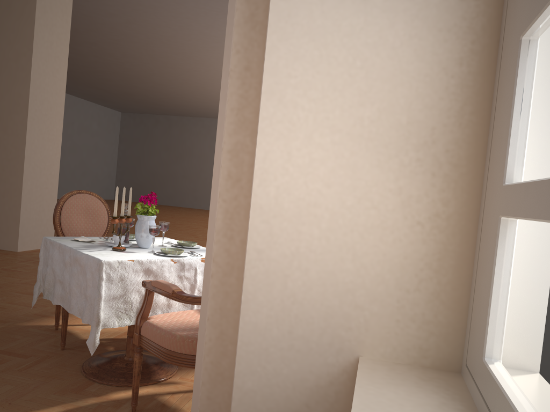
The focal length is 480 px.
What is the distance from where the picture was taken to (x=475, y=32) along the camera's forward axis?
697 millimetres

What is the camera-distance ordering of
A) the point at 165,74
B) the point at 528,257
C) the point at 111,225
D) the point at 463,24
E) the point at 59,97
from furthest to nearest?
the point at 165,74 → the point at 111,225 → the point at 59,97 → the point at 463,24 → the point at 528,257

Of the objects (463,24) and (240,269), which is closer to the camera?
(463,24)

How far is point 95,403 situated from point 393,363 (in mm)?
1882

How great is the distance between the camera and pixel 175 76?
13.3m

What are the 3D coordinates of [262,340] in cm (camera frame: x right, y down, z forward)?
(-2, 21, 78)

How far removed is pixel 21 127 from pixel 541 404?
651cm

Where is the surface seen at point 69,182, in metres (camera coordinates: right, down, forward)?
(-8.05, -1.16, 18.66)

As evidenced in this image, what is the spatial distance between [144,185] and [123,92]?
5.88 m

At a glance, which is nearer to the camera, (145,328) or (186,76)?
(145,328)

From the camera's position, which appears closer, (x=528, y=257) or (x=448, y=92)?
(x=528, y=257)

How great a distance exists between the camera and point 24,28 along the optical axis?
5.83 metres

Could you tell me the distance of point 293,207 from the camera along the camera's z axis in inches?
30.0

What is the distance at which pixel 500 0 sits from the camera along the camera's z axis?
0.69 m

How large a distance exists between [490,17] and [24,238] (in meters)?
6.38

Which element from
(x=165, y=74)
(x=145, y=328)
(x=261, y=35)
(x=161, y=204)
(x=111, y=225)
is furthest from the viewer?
(x=161, y=204)

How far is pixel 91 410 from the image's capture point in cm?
212

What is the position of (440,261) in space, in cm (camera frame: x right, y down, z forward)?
(25, 7, 71)

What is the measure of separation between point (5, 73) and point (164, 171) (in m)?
15.5

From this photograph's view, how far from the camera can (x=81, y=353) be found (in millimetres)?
2769

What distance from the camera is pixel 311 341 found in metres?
0.76

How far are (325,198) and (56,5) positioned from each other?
664 centimetres

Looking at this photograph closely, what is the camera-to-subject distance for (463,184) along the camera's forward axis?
2.31 feet
